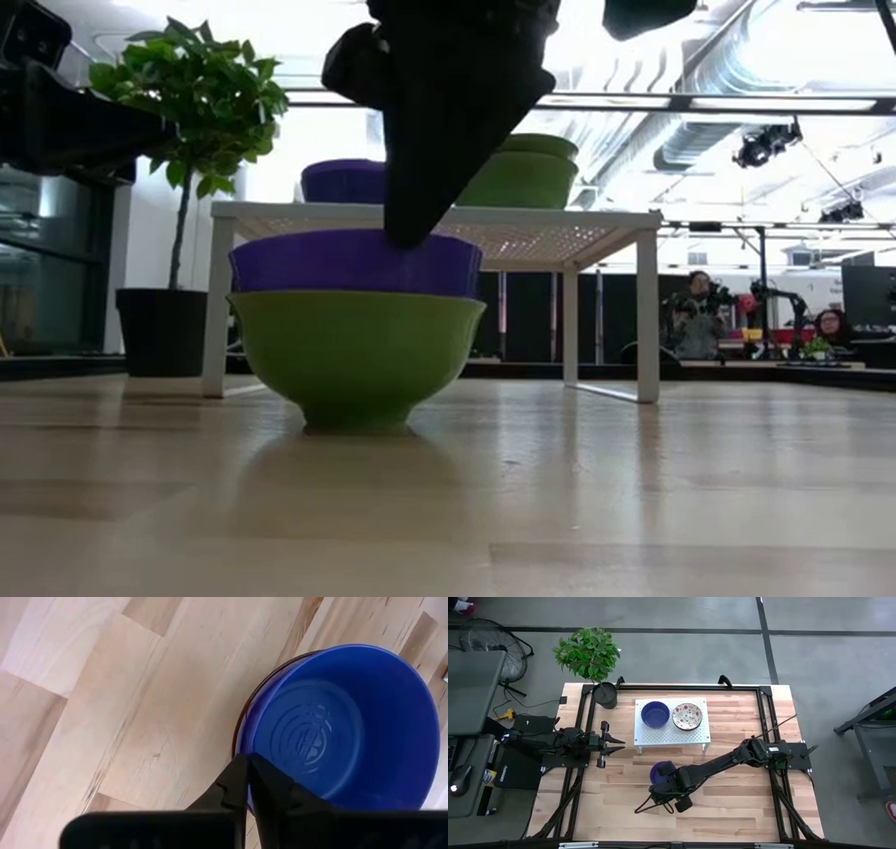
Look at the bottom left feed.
Are my fingertips within 2.1 inches of the deep blue mini bowl at (343,723)? Answer in JSON.
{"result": false}

